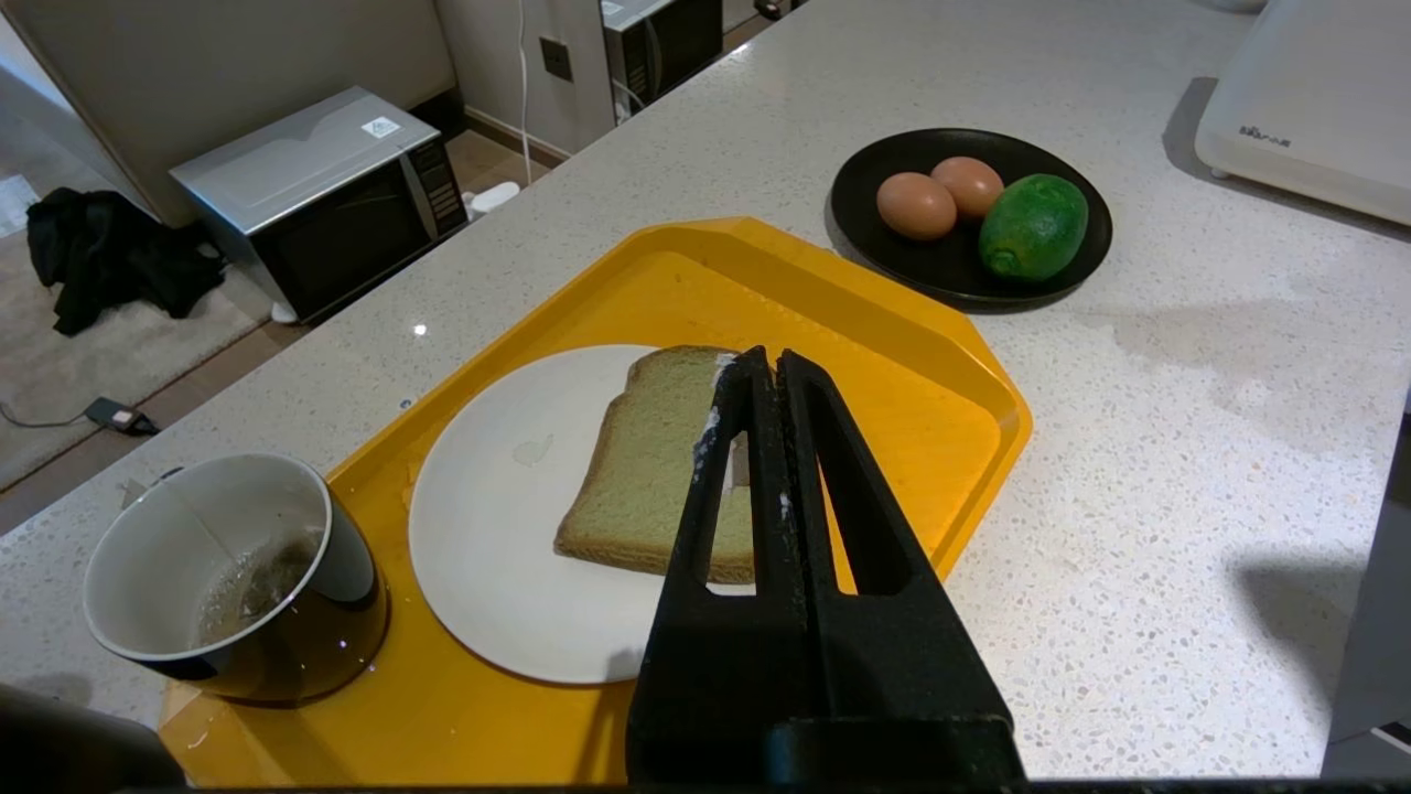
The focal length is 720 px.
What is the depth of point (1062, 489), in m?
0.41
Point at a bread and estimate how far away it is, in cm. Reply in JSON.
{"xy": [620, 525], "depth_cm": 36.4}
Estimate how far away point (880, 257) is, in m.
0.51
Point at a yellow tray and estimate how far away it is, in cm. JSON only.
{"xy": [718, 282], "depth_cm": 51.3}
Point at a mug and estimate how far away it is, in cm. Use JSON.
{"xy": [237, 599], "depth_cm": 32.3}
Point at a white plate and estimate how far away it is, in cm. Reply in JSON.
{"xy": [551, 613], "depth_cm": 35.3}
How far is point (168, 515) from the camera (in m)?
0.30
